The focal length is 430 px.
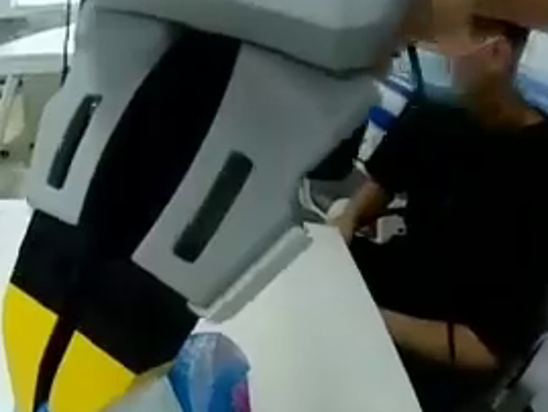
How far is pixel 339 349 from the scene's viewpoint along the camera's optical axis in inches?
14.01

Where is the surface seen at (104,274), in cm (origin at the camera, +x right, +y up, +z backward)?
(-3.9, -1.5, -9.4)

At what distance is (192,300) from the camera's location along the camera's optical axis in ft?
0.292

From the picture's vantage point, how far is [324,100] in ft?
0.287

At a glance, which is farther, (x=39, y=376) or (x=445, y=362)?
(x=445, y=362)

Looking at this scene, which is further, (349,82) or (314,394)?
(314,394)

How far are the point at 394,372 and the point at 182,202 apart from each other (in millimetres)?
318

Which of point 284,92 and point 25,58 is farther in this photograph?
point 25,58

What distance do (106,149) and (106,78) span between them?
19 mm

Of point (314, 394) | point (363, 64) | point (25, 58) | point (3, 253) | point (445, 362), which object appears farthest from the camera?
point (25, 58)

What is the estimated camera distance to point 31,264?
0.098 meters

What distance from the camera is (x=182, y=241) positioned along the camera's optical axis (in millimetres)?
92

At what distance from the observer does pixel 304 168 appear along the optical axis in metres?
0.089

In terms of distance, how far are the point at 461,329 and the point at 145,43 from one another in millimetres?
719

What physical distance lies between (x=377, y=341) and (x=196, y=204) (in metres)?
0.332

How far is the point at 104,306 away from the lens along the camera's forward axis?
0.303ft

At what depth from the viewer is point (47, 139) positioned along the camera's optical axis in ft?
0.333

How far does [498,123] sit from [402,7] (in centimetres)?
74.4

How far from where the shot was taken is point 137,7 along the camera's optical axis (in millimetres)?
91

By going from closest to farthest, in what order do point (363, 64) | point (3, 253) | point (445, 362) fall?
point (363, 64)
point (3, 253)
point (445, 362)

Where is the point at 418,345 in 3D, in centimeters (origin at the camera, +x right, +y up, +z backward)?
(24.5, -21.6, -65.5)

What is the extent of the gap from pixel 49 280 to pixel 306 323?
30.7 cm

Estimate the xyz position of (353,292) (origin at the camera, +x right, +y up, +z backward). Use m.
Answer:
(0.084, -0.088, -0.438)
